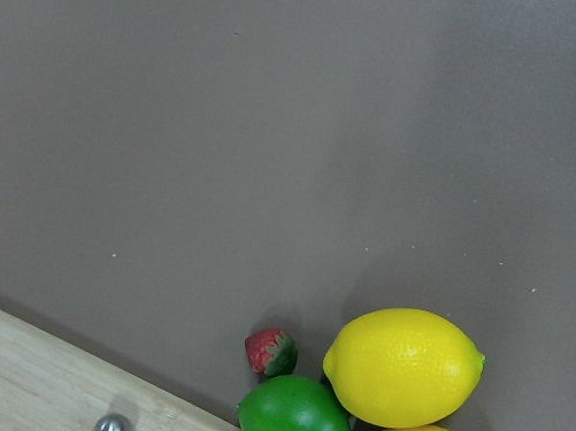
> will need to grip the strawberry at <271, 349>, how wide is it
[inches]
approx. 1.3 inches
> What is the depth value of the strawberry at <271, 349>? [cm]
approx. 33.7 centimetres
